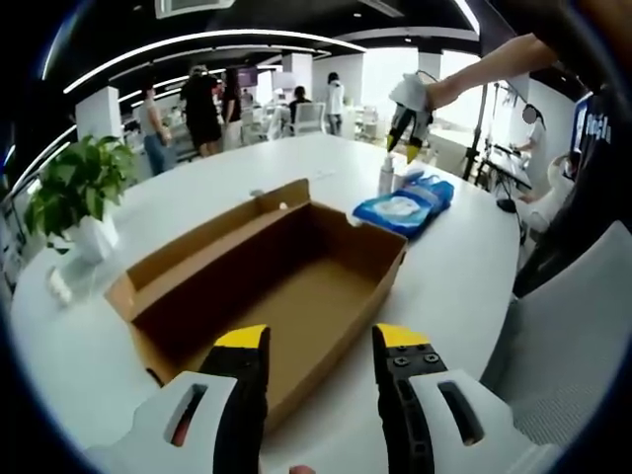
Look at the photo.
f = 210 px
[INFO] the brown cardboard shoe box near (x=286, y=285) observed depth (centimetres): 28.8
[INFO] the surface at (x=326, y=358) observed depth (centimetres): 15.1
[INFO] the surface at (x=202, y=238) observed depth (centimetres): 32.7
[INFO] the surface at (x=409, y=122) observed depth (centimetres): 43.0
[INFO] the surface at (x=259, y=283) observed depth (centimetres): 27.8
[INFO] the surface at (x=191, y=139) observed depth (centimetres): 232.6
